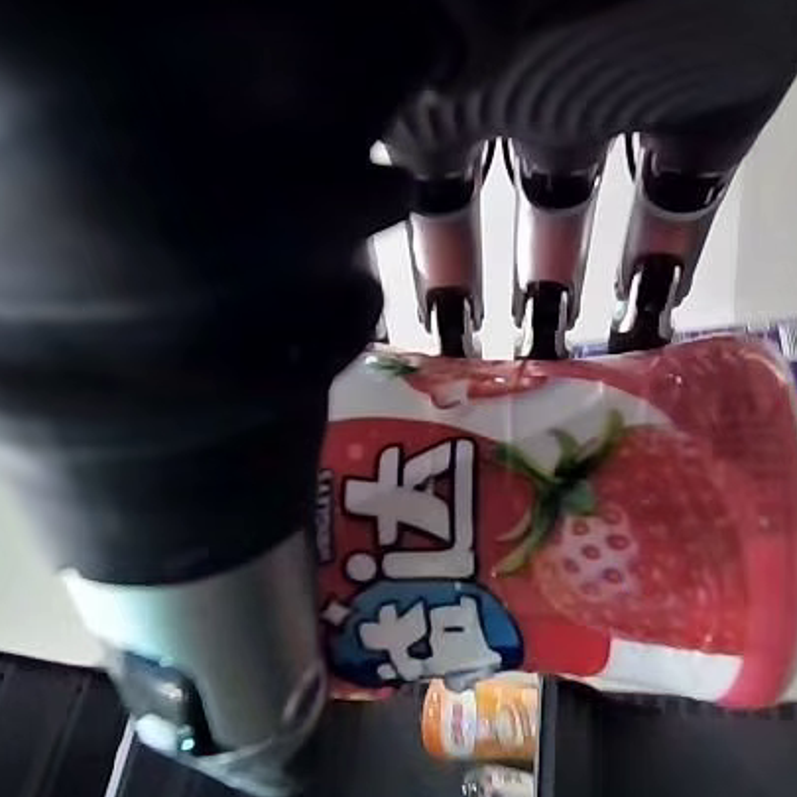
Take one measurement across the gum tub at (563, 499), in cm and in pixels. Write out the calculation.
Physical span ≈ 5.5 cm
Edge pixels: (563, 361), (563, 675)
Apparent span = 675 − 361 = 314 px
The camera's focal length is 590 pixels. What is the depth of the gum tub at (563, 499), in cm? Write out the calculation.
Depth = focal length × physical span ÷ apparent span = 590 × 5.5 ÷ 314 = 10.3 cm
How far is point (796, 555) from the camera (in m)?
0.09
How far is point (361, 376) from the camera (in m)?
0.11
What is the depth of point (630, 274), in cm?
14.5
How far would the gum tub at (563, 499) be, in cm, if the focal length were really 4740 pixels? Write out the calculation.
Depth = focal length × physical span ÷ apparent span = 4740 × 5.5 ÷ 314 = 83.0 cm
